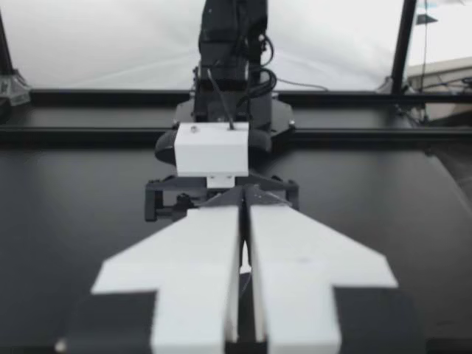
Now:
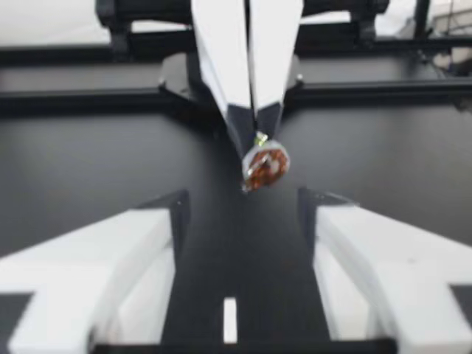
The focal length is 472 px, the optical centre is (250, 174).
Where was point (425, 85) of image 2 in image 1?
[399, 133]
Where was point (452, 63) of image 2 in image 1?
[425, 116]
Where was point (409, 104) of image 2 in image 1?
[385, 148]
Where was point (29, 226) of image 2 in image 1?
[66, 235]
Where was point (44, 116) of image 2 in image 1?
[75, 149]
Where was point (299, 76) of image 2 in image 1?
[292, 122]
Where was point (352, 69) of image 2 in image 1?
[338, 118]
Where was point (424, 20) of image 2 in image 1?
[401, 78]
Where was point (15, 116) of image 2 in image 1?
[50, 147]
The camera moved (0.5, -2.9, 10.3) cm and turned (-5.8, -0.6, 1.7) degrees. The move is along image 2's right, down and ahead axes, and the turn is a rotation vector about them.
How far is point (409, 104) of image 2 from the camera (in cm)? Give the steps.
Match in image 1: (385, 148)
Lens distortion: small
With the camera's turn undone = (385, 148) rotated by (5.8, 0.6, -1.7) degrees = (390, 95)
Disparity in x = 390 - 409 = -19 px
Pixels from centre = 390 - 250 = 140 px
Depth = (focal length × move right - pixels from centre × move ahead) / disparity = (472 × 0.5 - 140 × 10.3) / (-19) = (236 - 1442) / (-19) = -1206 / (-19) = 63.5 cm
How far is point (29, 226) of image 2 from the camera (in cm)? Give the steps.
Match in image 1: (66, 235)
Lens distortion: small
With the camera's turn undone = (66, 235) rotated by (5.8, 0.6, -1.7) degrees = (74, 192)
Disparity in x = 74 - 29 = 45 px
Pixels from centre = 74 - 250 = -176 px
Depth = (focal length × move right - pixels from centre × move ahead) / disparity = (472 × 0.5 - (-176) × 10.3) / 45 = (236 - (-1812.8)) / 45 = 2048.8 / 45 = 45.5 cm
